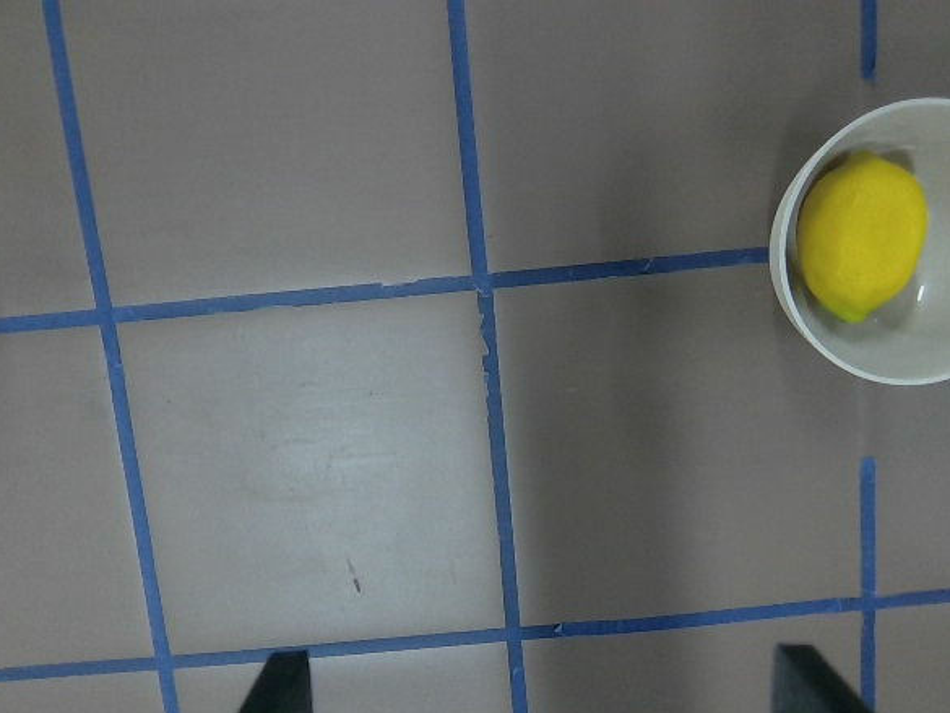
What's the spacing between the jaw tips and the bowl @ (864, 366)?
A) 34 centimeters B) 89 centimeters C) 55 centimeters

A) 34 centimeters

